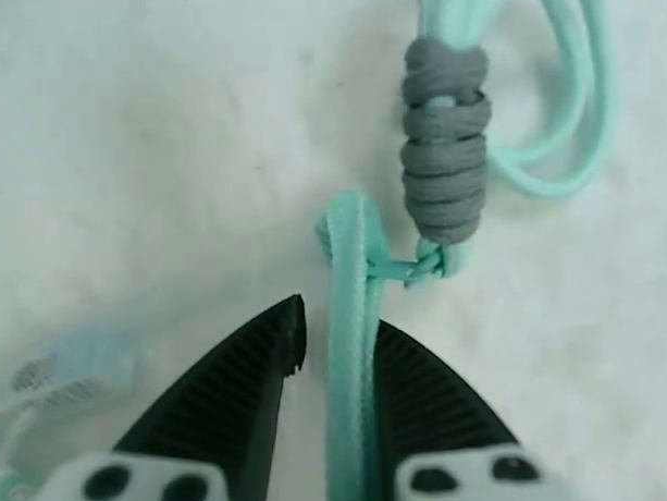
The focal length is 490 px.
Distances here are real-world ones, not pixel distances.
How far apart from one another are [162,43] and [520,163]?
0.115 meters

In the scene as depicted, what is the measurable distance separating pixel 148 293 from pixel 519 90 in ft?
0.422

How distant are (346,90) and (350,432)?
0.095 meters

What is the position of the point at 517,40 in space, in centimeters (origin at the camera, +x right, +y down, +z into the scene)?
(5.2, -5.9, 13.7)

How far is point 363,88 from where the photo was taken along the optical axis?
0.473ft

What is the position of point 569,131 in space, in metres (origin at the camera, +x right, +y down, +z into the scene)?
(0.064, -0.032, 0.131)

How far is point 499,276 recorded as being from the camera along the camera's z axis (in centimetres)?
13.8

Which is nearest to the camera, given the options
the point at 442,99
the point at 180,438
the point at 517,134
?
the point at 180,438

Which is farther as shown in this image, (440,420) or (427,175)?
(427,175)

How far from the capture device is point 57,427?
16.9 cm

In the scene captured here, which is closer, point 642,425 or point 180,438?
point 180,438

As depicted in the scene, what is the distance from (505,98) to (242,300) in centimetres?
9.8

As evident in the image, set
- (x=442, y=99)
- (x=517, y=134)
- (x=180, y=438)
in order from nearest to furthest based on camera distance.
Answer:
(x=180, y=438) < (x=442, y=99) < (x=517, y=134)

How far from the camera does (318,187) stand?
14.8 cm

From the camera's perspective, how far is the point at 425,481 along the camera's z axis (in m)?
0.076

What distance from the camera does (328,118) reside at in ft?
0.483

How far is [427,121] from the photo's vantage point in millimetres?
110

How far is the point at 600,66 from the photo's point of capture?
130mm

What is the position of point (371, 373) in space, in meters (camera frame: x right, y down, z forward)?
(0.009, 0.029, 0.114)

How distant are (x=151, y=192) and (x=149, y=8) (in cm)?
5.8

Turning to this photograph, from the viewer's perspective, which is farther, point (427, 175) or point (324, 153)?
point (324, 153)

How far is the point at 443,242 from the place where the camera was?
0.398 feet

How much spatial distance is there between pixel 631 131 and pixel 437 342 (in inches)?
3.06
